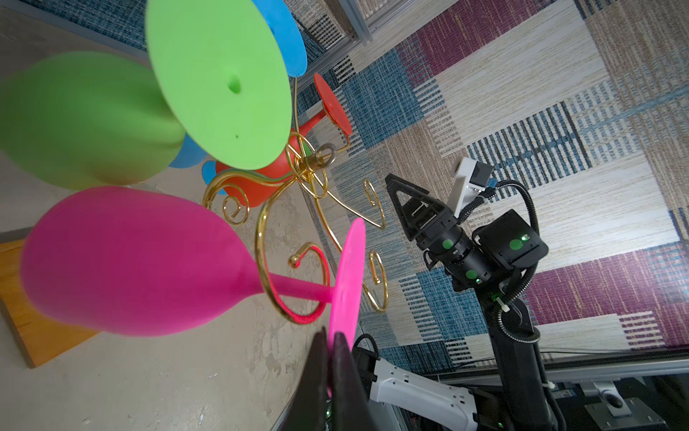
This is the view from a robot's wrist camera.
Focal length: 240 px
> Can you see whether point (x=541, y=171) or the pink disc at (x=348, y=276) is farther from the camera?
point (x=541, y=171)
